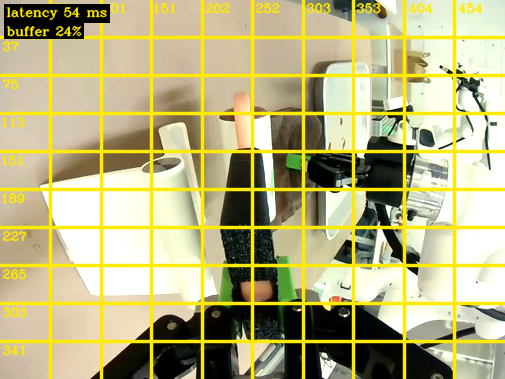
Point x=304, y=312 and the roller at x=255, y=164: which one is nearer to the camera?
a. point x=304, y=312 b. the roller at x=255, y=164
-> a
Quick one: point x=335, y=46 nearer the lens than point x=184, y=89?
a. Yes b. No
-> b
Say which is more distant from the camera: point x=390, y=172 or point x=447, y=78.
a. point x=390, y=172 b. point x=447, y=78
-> b
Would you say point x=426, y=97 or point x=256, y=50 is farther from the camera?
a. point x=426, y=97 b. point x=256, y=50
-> a
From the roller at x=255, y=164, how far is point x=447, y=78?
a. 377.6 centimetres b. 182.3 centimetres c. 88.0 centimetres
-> a
